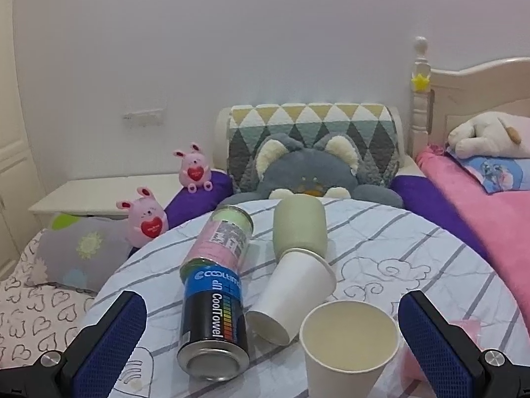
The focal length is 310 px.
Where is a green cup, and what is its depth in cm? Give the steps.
Position in the image: (300, 215)
Edges: (273, 227), (326, 225)
Span in pixels = √((326 - 273)² + (227 - 225)²) = 53 px
Actual span ≈ 7.0 cm
Depth = focal length · actual span / span in pixels = 310 · 7.0 / 53 = 40.9 cm
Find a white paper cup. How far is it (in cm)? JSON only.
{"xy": [350, 339], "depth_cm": 22.3}
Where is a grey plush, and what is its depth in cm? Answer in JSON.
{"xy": [311, 171], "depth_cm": 99.5}
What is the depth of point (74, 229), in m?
1.06
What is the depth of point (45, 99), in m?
1.33
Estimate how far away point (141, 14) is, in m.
1.11
